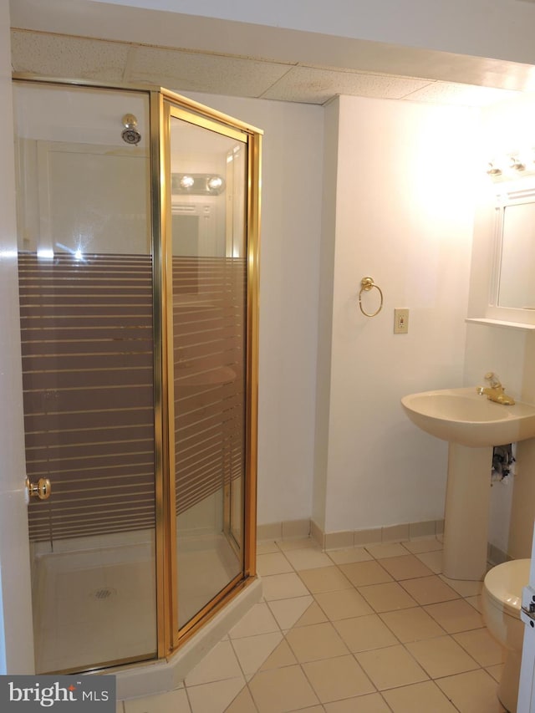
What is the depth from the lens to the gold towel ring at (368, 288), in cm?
296.9
